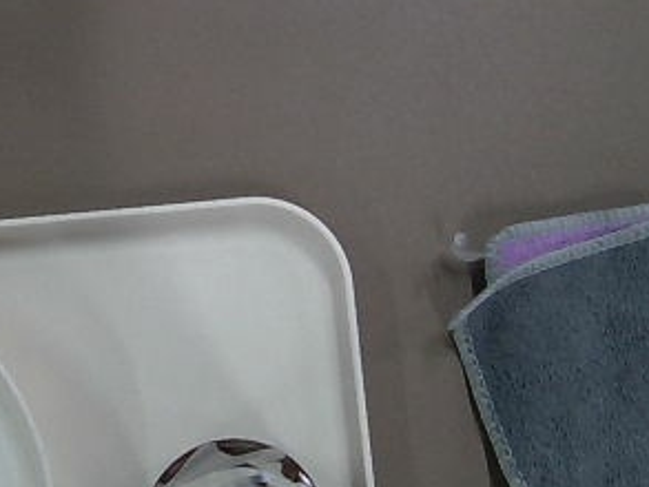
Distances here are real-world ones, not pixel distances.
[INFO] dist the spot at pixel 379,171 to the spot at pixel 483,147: 4.0 centimetres
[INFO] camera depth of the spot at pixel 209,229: 37.8 centimetres
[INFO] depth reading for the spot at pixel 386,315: 38.4 centimetres
